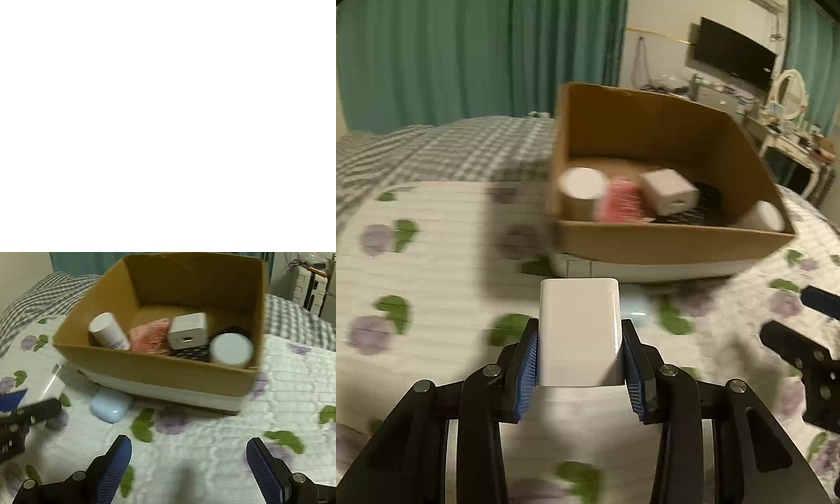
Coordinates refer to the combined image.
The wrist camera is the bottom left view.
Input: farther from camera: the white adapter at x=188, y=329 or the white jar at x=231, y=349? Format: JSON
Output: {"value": "white adapter"}
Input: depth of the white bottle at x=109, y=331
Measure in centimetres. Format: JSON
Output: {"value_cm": 21.9}
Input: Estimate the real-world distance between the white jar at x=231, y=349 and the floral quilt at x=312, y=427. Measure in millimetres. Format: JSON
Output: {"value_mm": 139}
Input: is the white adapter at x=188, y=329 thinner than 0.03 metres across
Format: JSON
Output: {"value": false}
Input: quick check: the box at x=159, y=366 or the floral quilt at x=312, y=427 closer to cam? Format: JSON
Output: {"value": "box"}
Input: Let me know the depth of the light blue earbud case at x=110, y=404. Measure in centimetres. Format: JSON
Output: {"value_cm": 21.9}
